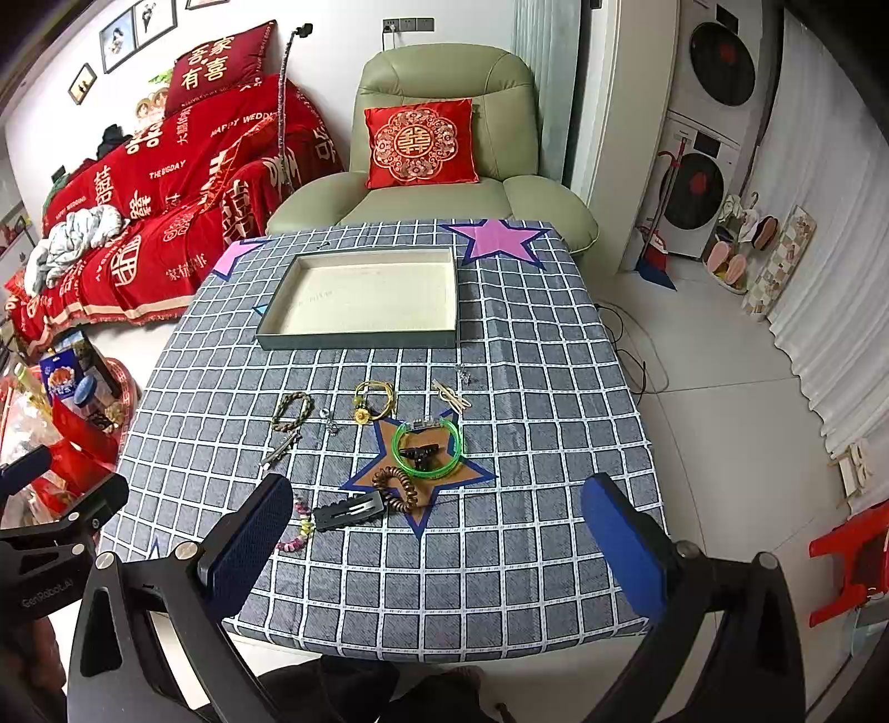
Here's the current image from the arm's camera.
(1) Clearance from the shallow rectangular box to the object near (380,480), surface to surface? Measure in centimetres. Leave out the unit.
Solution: 16.8
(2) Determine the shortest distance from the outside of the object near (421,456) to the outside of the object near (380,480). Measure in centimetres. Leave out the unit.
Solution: 1.6
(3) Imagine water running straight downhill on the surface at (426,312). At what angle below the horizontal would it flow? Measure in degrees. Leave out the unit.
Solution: 1
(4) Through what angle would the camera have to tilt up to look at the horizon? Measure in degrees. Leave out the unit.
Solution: 51
